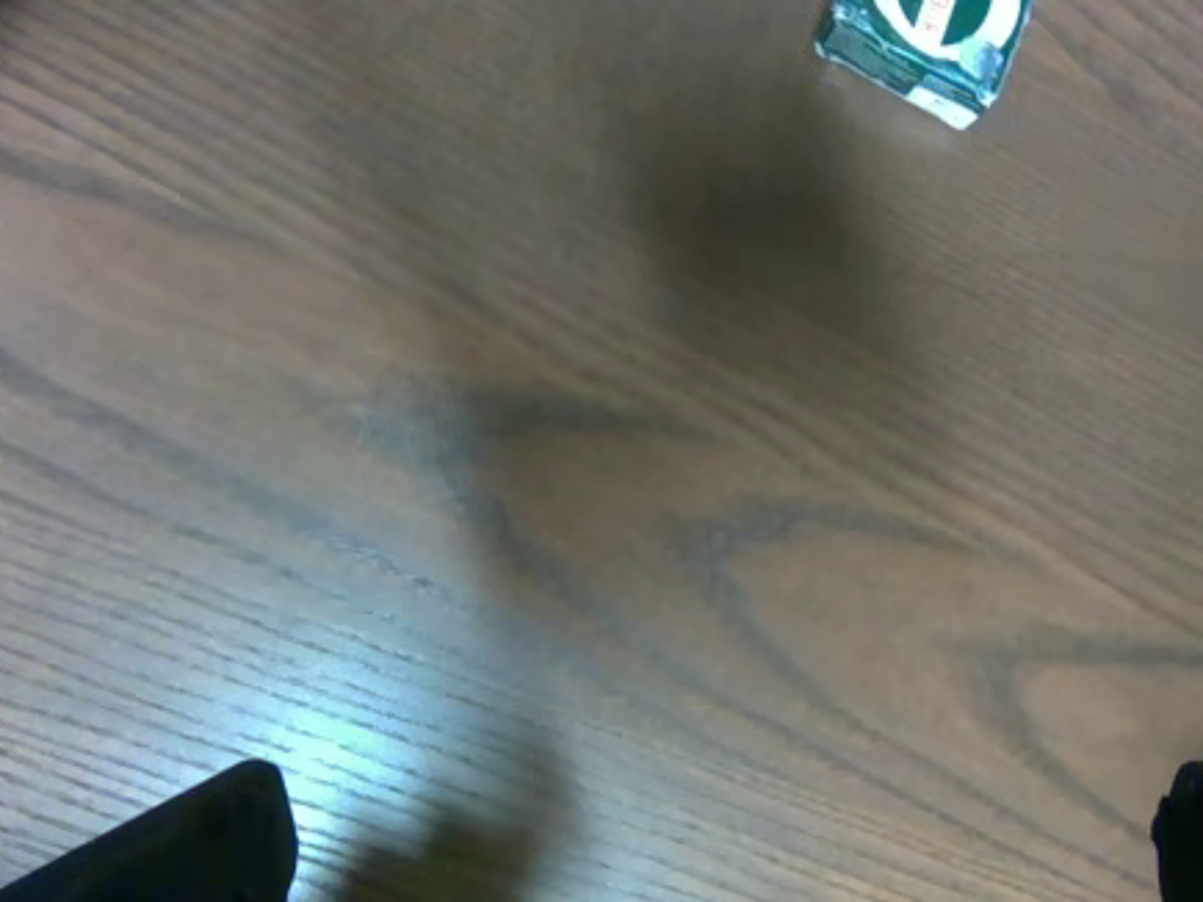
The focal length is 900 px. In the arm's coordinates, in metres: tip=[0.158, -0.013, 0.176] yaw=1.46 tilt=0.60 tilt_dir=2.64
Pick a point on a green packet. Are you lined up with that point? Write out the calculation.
Green packet: pixel (927, 45)
Spot straight below the gripper: (561, 664)
Gap right in the image ≈ 0.111 m
Gap up in the image ≈ 0.199 m
Image right, in the arm's axes = (cos(yaw), sin(yaw)) = (cos(1.46), sin(1.46)) = (0.111, 0.994)
Image up, in the arm's axes = (-sin(yaw), cos(yaw)) = (-0.994, 0.111)
Move = gap right × image right + gap up × image up = 0.111 × (0.111, 0.994) + 0.199 × (-0.994, 0.111) = (-0.185, 0.132) m
Target = tip + move = (0.158, -0.013) + (-0.185, 0.132) = (-0.027, 0.119) m
Length of the move = √((-0.185)² + 0.132²) = 0.227 m
Lined up (within 0.02 m)? 0.227 ≥ 0.02, so no
